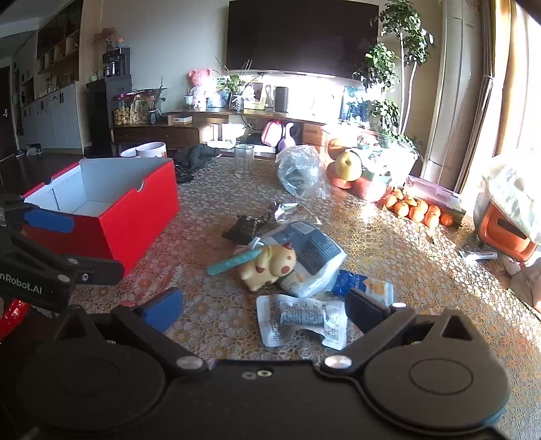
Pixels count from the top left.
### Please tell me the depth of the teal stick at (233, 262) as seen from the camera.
31.7 centimeters.

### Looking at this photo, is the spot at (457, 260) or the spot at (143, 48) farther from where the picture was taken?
The spot at (143, 48).

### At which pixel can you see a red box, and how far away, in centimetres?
(135, 216), 33.9 centimeters

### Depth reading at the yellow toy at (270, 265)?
30.8 centimeters.

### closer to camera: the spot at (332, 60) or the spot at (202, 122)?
The spot at (332, 60).

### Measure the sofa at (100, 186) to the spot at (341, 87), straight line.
No sofa in view.

